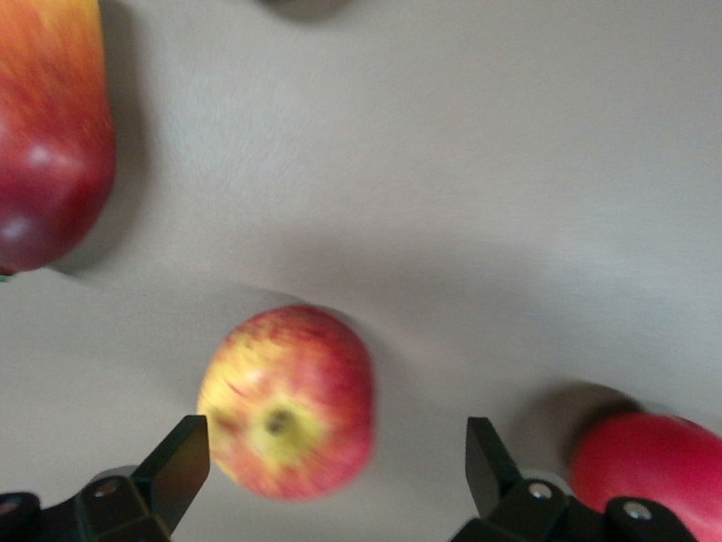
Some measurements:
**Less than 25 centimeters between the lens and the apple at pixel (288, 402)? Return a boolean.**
true

